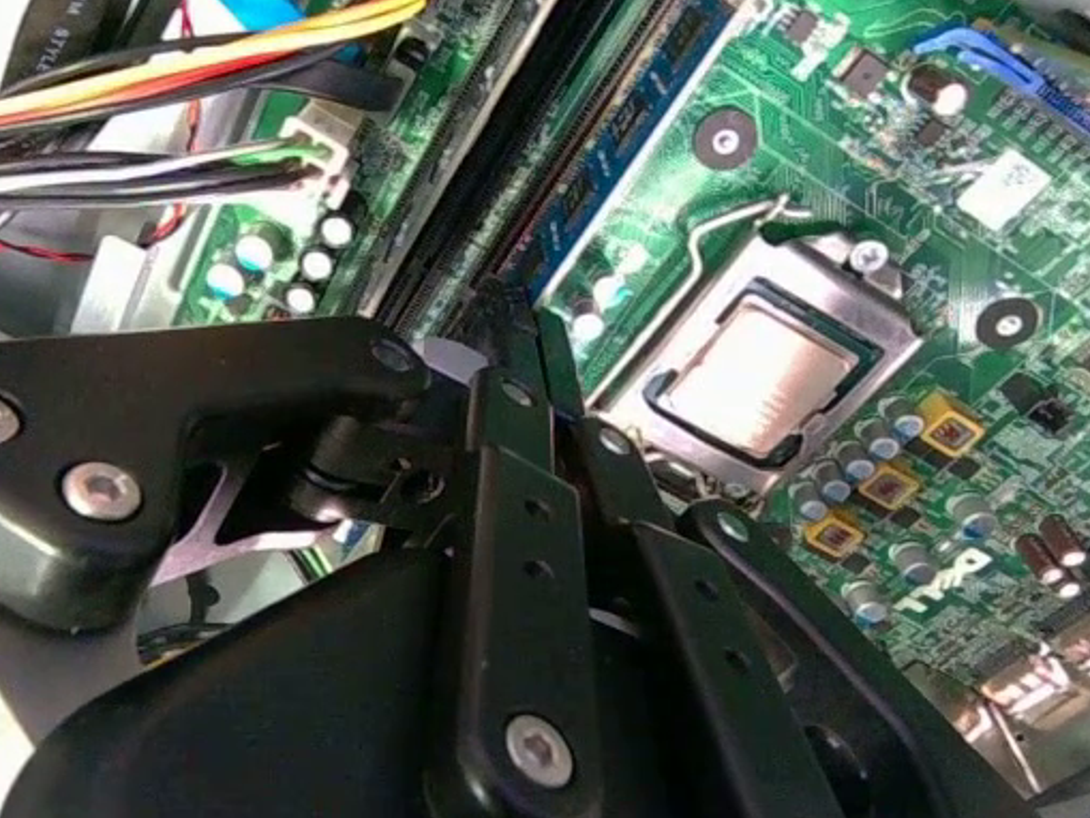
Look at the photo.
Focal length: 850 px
[INFO] required jaw opening for the processor socket at (744, 375) (centimeters): 5.6
[INFO] camera range to the processor socket at (744, 375) (centimeters): 18.4
